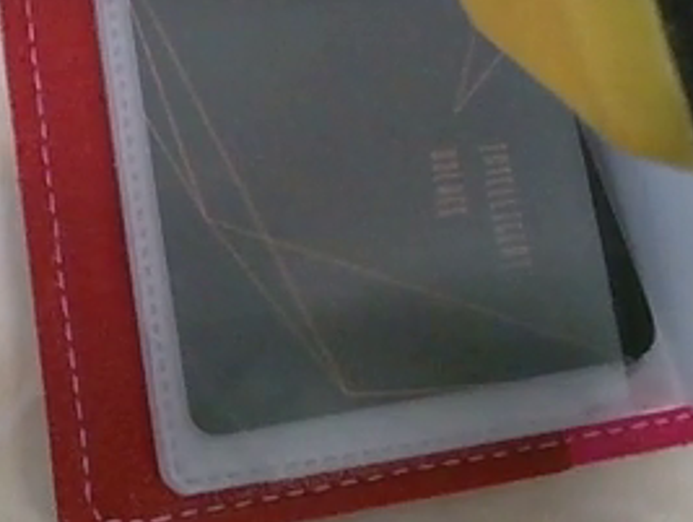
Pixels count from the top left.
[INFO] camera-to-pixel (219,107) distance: 114mm
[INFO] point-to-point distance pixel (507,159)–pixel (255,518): 49mm
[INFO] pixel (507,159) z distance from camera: 118mm
